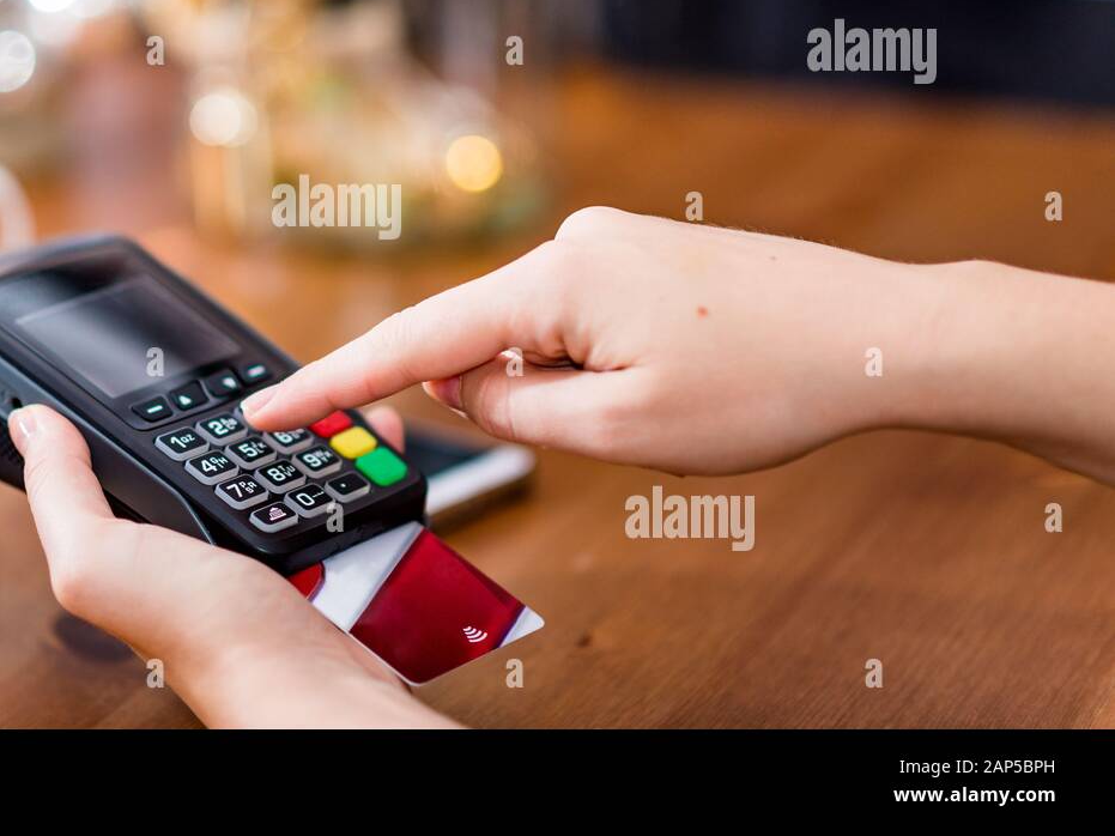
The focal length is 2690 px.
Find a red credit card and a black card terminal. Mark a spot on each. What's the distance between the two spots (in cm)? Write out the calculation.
Red credit card: pixel (414, 603), depth ~ 67.1 cm
Black card terminal: pixel (114, 395), depth ~ 69.8 cm
Difference across the image ~ 9.2 cm
Depth difference = 69.8 - 67.1 = 2.7 cm
Distance = sqrt(difference across the image**2 + depth difference**2) = sqrt(9.2**2 + 2.7**2) = 9.6 cm
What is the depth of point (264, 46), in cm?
106.4
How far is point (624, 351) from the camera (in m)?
0.661
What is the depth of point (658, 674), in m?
0.709
